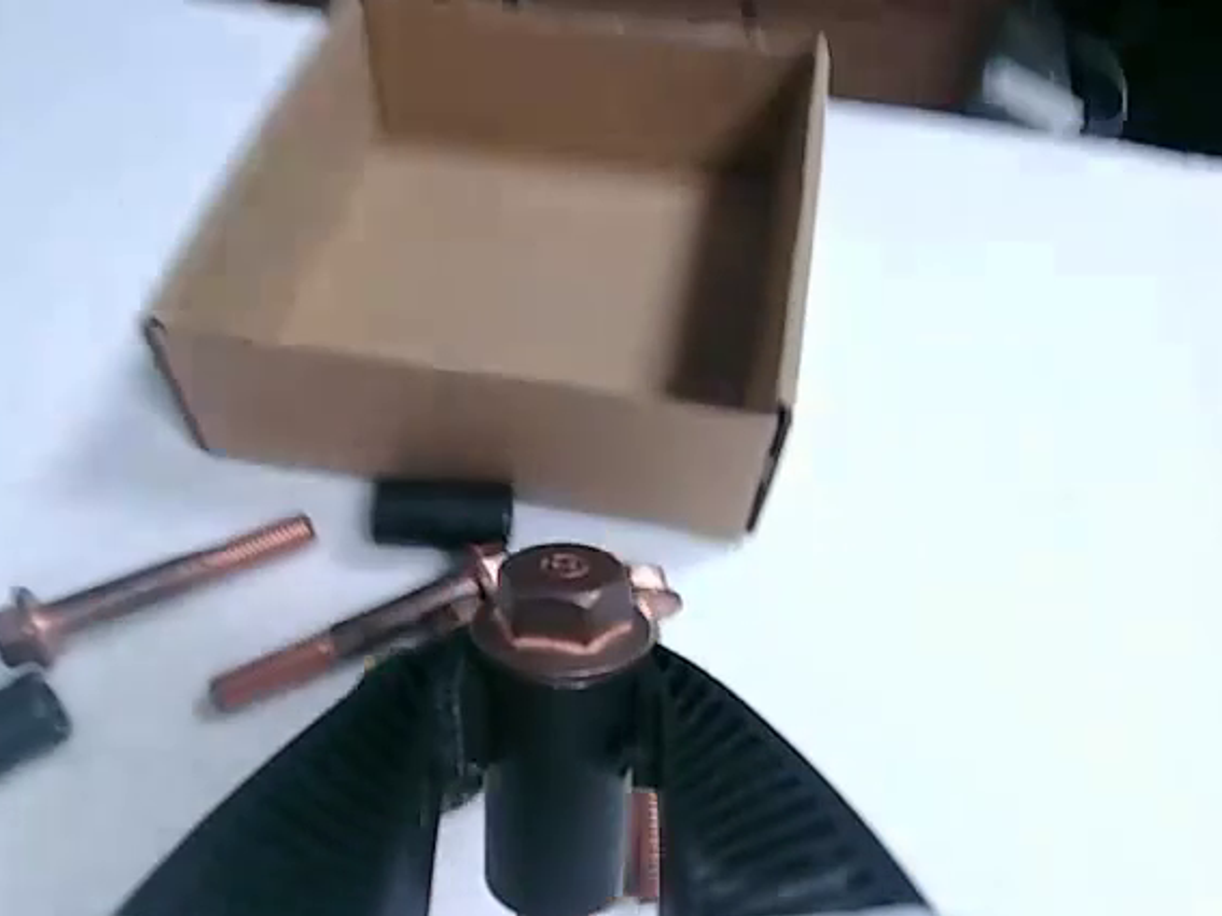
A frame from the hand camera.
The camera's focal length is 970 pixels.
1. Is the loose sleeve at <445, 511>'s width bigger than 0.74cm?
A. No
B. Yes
B.
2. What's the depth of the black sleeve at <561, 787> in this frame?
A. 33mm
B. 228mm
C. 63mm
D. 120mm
D.
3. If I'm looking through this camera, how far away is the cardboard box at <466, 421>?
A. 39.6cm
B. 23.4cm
B.
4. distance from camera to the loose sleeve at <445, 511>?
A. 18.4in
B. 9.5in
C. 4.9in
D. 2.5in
B.
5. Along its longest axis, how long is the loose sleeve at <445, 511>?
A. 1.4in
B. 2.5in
A.
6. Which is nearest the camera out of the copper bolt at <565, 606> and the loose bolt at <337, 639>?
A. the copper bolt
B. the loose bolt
A.
